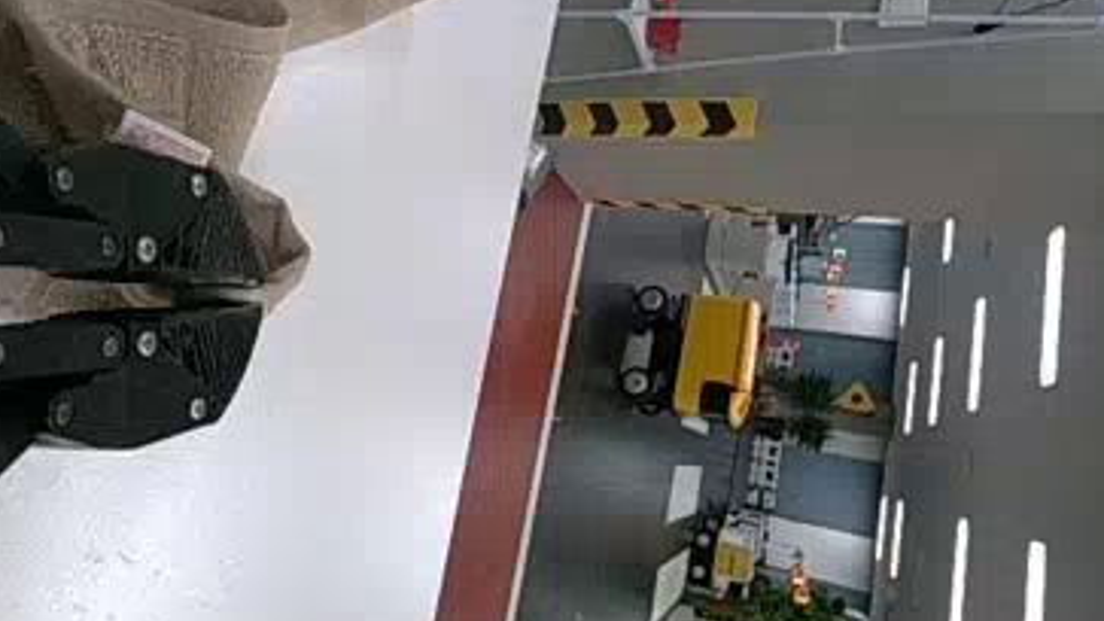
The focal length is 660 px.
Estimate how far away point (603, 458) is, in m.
3.996
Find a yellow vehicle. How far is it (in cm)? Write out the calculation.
Position in the image: (722, 318)
Edge pixels: (711, 412), (726, 297)
Span in pixels = sqrt((726 - 711)^2 + (412 - 297)^2) = 116 px
Real span ≈ 68.7 cm
Distance from the camera = focal length * real span / span in pixels = 660 * 68.7 / 116 = 390.9 cm
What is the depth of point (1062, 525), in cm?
453.7
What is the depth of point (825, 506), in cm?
1296.8
